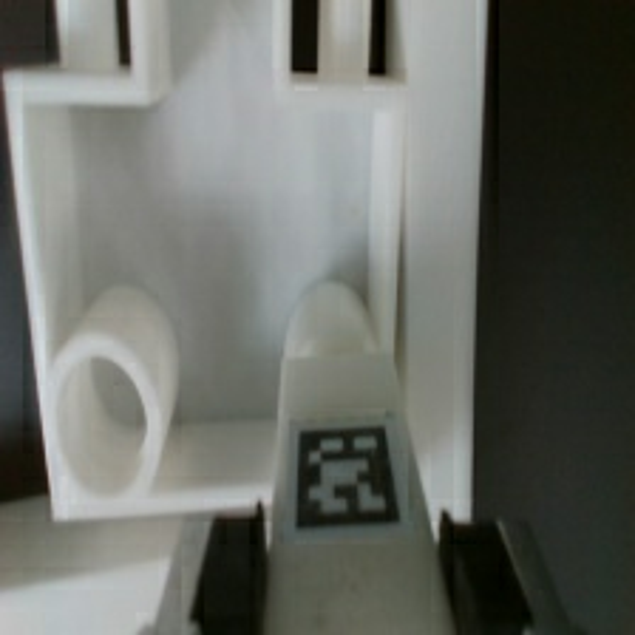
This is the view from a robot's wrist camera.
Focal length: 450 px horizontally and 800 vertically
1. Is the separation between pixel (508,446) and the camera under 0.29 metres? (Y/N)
Y
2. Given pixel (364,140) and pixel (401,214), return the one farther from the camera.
pixel (364,140)
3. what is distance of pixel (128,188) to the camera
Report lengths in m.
0.141 metres
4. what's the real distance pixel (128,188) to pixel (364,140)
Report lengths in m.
0.075 metres
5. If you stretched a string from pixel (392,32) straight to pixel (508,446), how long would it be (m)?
0.101 metres
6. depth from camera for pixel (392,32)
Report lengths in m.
0.127 metres
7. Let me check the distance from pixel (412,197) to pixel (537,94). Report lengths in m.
0.058 metres
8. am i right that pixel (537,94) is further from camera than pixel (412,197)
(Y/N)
Y
